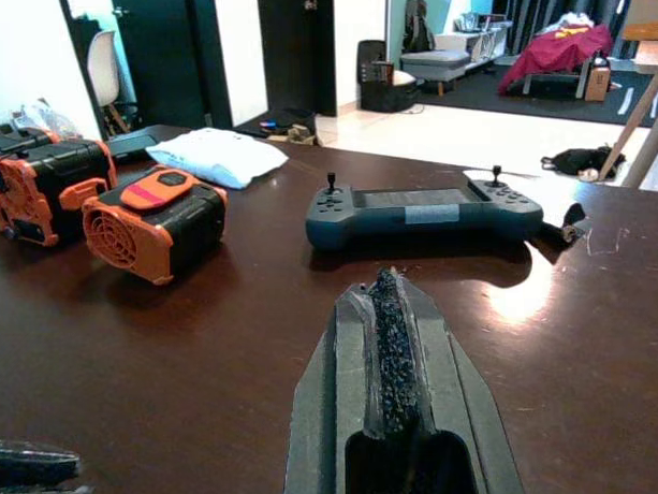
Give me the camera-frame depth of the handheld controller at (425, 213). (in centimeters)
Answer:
About 38.3 cm from the camera.
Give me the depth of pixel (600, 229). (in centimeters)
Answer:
About 41.9 cm from the camera.
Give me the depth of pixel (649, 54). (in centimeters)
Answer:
About 133.9 cm from the camera.
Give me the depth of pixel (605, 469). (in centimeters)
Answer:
About 21.0 cm from the camera.
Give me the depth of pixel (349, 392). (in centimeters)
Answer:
About 7.1 cm from the camera.
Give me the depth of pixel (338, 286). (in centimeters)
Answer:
About 36.4 cm from the camera.
